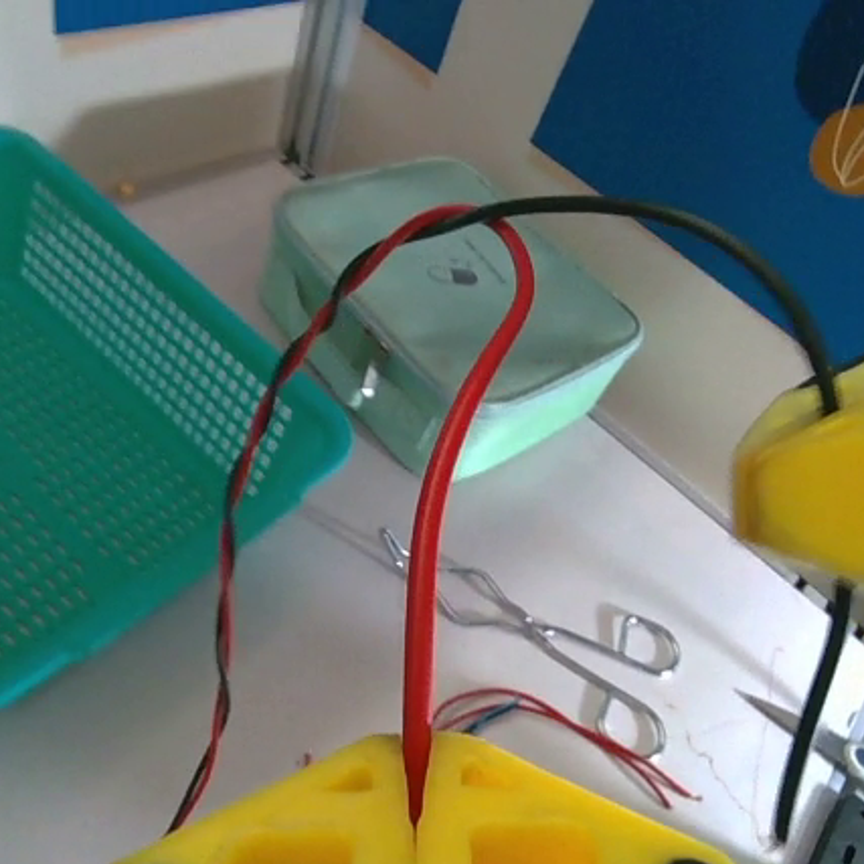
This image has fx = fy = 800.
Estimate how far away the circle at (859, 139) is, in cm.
51.2
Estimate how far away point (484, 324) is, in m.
0.585
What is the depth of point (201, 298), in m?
0.488
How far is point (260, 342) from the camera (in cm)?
47.9
